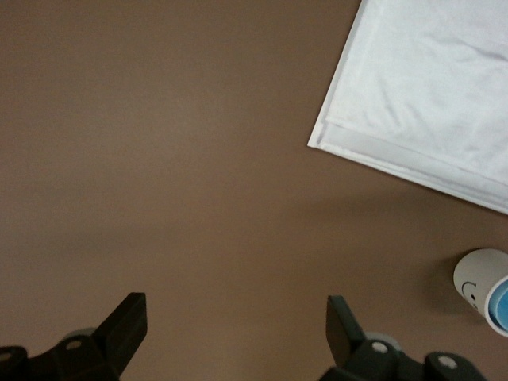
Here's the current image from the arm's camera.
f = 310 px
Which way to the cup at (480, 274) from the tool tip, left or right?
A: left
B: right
B
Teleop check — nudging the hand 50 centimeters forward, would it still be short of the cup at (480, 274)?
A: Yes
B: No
B
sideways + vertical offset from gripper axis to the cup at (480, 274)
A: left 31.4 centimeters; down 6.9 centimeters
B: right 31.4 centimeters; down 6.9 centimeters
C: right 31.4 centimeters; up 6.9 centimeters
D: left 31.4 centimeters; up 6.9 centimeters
B
